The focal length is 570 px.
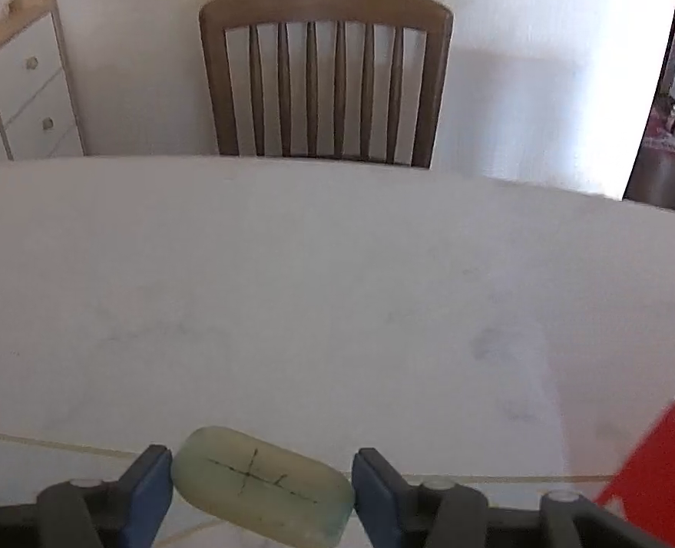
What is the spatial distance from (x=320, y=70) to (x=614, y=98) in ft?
2.142

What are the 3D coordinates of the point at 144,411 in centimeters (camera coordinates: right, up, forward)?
(-10.9, -7.8, 30.4)

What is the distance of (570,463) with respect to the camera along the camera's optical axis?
11.48 inches

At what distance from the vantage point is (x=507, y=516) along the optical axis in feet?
0.298

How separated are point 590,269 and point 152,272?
1.084 feet

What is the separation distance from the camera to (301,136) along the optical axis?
1.136 metres

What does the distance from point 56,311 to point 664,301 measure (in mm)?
453

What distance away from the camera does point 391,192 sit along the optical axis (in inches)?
18.71

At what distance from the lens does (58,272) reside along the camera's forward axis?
1.281 ft

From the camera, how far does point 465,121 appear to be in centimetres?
118.8

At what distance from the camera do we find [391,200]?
18.33 inches

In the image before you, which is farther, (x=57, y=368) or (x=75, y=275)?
(x=75, y=275)

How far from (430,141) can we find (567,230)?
0.688 meters

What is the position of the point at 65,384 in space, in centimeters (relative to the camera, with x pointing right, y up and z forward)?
(-16.4, -6.5, 31.4)

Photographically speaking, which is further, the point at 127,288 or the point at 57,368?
the point at 127,288

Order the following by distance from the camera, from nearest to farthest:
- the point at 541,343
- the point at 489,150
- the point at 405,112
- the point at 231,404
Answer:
the point at 231,404, the point at 541,343, the point at 405,112, the point at 489,150

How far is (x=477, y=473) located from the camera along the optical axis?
0.286 m

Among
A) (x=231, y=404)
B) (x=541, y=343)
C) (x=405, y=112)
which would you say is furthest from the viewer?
(x=405, y=112)

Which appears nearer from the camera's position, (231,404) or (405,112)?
(231,404)

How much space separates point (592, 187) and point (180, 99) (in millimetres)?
968

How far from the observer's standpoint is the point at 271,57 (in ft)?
3.369

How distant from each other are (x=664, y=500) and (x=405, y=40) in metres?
0.966

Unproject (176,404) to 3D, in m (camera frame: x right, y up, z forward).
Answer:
(-0.091, -0.074, 0.309)
